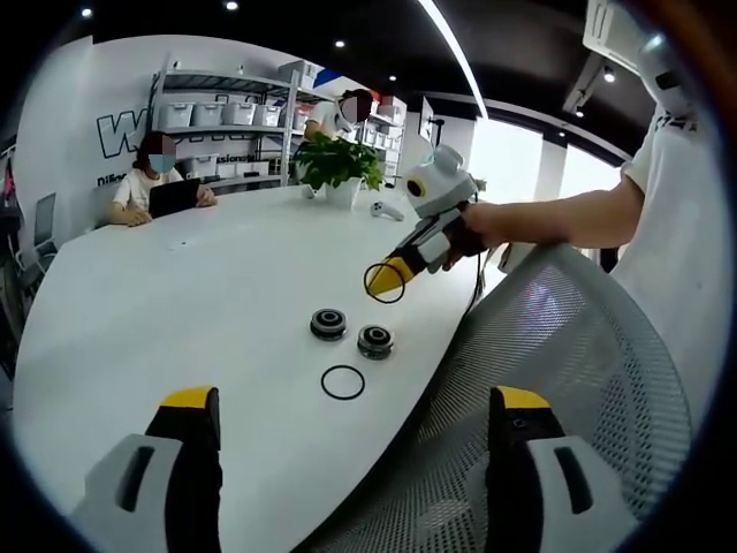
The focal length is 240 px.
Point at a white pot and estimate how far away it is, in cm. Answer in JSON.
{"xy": [341, 196], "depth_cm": 93.0}
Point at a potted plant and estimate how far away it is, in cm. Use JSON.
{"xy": [336, 164], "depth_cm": 84.5}
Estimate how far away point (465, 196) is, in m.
0.25
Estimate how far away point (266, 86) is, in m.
1.92
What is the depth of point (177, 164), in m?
1.73
